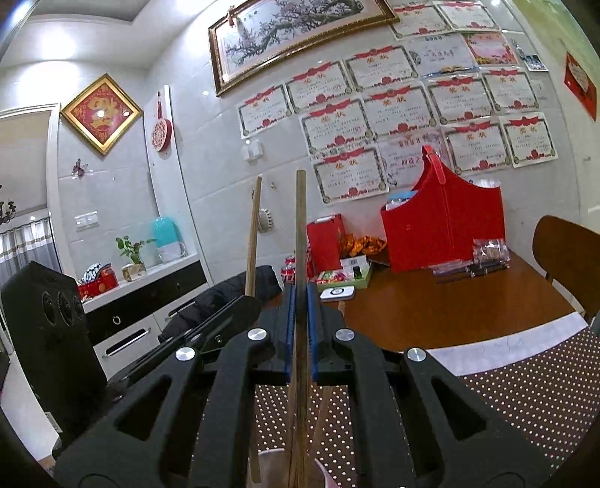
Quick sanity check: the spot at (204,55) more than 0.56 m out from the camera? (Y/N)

Y.

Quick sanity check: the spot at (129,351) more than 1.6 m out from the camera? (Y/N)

N.

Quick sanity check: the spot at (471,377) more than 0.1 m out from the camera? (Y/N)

Y.

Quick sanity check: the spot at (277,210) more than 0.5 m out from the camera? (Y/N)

Y.

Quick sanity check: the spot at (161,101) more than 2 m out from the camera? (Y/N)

N.

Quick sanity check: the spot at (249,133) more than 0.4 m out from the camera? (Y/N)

Y.

